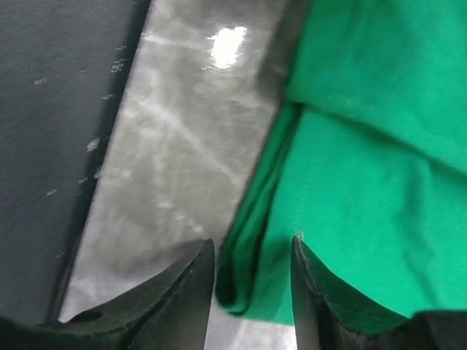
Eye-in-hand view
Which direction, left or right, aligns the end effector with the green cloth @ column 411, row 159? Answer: right
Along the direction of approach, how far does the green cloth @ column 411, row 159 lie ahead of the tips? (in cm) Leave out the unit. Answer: 4.1
